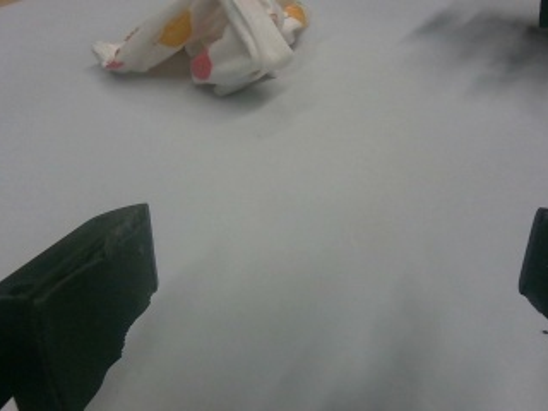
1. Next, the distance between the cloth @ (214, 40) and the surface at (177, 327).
Roughly 17.4 cm.
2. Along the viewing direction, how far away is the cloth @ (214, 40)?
That's 23.6 cm.
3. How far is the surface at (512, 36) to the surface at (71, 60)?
~38.0 cm
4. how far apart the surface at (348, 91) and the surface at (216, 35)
About 9.8 cm, straight-line.
